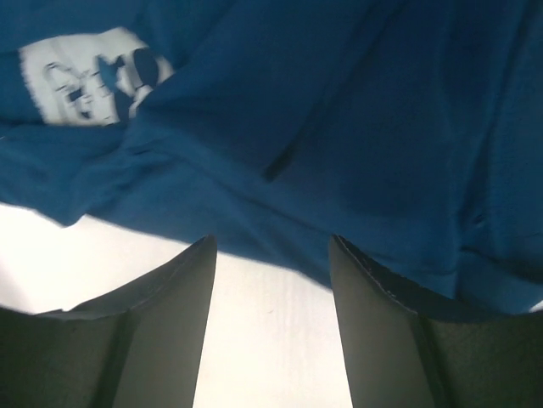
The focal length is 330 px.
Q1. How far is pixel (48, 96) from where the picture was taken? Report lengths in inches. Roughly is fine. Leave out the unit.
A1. 10

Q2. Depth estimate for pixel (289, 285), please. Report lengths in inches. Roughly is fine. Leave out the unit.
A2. 9

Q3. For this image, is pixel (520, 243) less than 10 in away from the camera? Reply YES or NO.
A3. YES

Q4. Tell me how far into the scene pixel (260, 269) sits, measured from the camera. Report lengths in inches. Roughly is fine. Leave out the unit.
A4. 10

